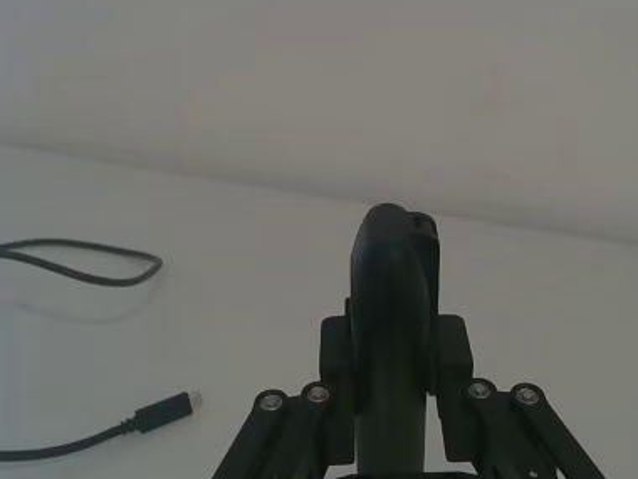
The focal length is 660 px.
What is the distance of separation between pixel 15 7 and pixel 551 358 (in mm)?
700

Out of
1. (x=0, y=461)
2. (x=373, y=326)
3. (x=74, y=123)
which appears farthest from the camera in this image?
(x=74, y=123)

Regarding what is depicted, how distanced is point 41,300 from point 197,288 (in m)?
0.115

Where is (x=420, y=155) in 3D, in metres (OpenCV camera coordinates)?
(0.098, -0.081, 0.627)

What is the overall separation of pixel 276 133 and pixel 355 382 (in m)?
0.547

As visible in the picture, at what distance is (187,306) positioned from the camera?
19.29 inches

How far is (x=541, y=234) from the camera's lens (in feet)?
1.854

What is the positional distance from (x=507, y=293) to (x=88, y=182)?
436mm

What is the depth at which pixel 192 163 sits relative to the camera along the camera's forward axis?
0.750 m

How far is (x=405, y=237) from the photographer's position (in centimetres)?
15.5

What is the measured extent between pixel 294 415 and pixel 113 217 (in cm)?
50.6

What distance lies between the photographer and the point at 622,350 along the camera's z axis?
0.426 meters

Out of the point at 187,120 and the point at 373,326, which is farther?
the point at 187,120

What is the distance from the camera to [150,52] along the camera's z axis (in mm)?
713

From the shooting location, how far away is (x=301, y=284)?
519 mm

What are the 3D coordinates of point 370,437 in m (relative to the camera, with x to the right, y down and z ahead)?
(0.013, 0.048, 0.165)

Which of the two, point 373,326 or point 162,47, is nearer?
point 373,326

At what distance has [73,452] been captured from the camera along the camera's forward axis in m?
0.378

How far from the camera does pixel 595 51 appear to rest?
0.510m

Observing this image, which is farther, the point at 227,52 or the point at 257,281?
the point at 227,52

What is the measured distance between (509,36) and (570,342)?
0.855 ft

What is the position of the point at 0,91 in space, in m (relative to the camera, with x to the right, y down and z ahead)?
(-0.396, -0.185, 0.834)

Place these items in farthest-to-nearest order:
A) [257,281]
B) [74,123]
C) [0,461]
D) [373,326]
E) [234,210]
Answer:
[74,123]
[234,210]
[257,281]
[0,461]
[373,326]
